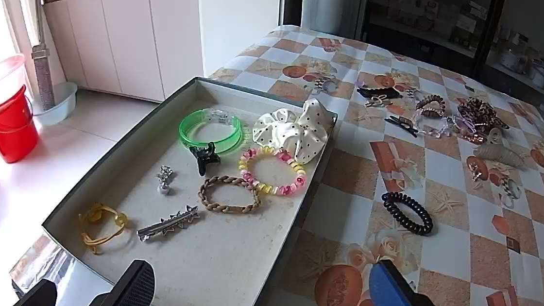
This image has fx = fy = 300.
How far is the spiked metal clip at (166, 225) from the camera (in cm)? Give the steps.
Actual size ≈ 6.3 cm
Endpoints: (139, 240), (198, 210)
Apparent size = √((198 − 139)² + (240 − 210)²) = 66 px
Distance = focal length × actual size / apparent size = 300 × 6.3 / 66 = 28.6 cm
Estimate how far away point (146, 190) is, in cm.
30.2
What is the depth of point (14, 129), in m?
1.058
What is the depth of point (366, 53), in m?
0.608
